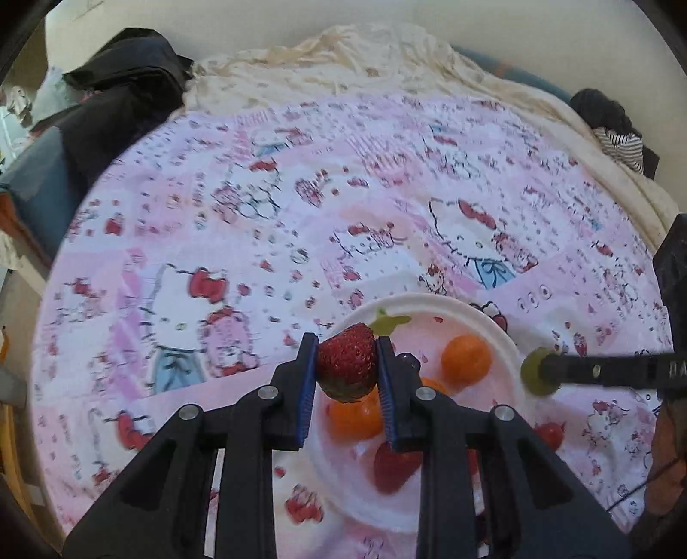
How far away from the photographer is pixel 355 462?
16.0cm

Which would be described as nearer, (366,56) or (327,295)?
(327,295)

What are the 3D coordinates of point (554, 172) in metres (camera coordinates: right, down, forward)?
(0.481, -0.239, 0.430)

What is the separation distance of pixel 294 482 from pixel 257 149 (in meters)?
0.44

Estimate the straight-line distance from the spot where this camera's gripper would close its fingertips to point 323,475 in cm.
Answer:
9.8

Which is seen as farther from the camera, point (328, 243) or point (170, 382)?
point (328, 243)

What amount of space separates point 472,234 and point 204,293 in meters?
0.30

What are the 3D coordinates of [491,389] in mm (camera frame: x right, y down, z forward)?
(132, 102, 196)

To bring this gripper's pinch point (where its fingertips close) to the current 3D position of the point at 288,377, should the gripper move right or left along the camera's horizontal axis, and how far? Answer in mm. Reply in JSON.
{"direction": "left", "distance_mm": 20}

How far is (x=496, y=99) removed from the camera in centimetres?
65.3

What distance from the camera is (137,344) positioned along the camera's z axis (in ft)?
0.57

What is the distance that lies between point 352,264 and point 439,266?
0.09 meters

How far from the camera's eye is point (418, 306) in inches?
8.98

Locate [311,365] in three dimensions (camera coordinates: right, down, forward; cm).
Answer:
(-1.3, 3.5, 10.1)

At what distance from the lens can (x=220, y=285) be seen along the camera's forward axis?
8.89 inches

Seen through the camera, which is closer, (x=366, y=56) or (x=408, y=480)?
(x=408, y=480)

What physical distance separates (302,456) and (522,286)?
0.879 feet

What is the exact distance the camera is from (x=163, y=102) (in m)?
0.59

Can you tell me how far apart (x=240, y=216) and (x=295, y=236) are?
0.07m

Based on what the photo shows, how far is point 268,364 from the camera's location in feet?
0.61

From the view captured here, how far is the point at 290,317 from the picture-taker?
0.22 m

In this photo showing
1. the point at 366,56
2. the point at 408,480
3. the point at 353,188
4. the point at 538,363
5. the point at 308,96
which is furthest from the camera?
the point at 366,56

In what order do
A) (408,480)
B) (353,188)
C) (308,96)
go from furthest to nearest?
(308,96)
(353,188)
(408,480)

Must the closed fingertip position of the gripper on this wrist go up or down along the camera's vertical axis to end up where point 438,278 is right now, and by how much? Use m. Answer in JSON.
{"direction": "up", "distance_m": 0.032}

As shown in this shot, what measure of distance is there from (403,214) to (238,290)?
0.658ft

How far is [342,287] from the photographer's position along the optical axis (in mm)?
233

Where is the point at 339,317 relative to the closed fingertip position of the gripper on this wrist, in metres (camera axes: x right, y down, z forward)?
(-0.005, 0.000, 0.086)
